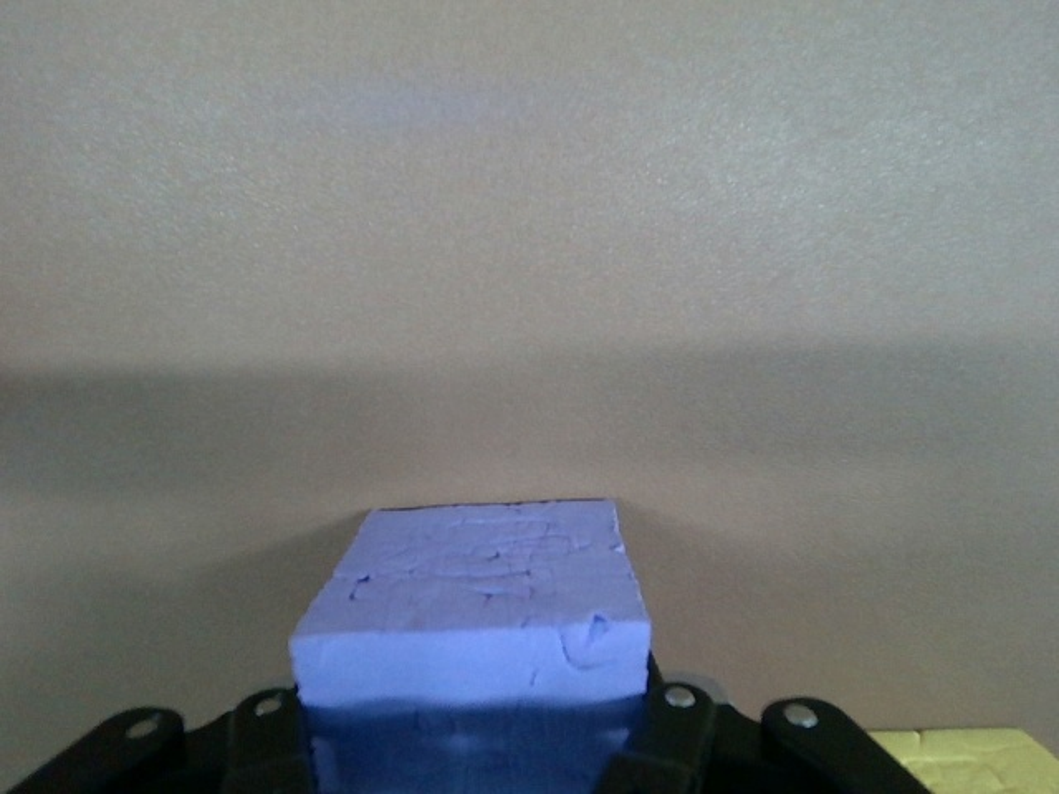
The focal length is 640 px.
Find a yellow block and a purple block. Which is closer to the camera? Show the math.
Yellow block: at (953, 761), depth ~ 17.1 cm
Purple block: at (469, 654), depth ~ 10.8 cm
Compare the depths: 10.8 < 17.1
Answer: purple block
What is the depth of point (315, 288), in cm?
15.5
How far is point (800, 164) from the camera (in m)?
0.154
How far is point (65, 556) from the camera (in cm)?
16.6
